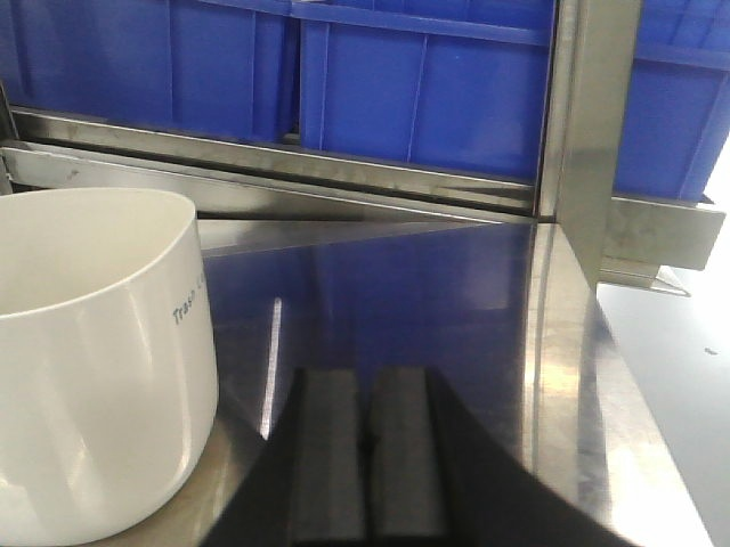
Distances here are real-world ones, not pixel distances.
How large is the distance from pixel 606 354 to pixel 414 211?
26.8 cm

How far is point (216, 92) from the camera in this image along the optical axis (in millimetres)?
640

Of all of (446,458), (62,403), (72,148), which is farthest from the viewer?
(72,148)

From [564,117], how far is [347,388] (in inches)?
18.56

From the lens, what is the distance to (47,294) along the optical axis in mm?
287

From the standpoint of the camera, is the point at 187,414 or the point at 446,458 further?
the point at 187,414

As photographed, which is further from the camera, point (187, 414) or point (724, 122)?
point (724, 122)

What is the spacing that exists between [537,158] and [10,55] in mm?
596

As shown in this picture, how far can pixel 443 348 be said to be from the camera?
34.5cm

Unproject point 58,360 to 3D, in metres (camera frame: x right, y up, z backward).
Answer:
(-0.099, -0.034, -0.184)

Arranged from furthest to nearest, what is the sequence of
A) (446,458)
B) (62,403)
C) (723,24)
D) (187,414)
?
(723,24), (187,414), (62,403), (446,458)

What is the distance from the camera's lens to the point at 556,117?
20.05 inches

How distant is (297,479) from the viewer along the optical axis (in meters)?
0.079

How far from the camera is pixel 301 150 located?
0.584m

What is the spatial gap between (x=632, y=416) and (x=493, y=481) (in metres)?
0.246

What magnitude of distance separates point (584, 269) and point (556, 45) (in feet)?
0.716

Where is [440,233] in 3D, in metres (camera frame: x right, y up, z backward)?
(0.070, 0.021, -0.522)

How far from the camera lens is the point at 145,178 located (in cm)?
58.1

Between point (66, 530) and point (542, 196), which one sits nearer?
point (66, 530)

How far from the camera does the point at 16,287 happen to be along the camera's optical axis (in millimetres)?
278

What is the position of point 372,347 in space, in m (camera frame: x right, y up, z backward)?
(0.004, -0.056, -0.345)

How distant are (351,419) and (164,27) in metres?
0.627

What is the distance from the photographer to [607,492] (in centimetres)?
24.0
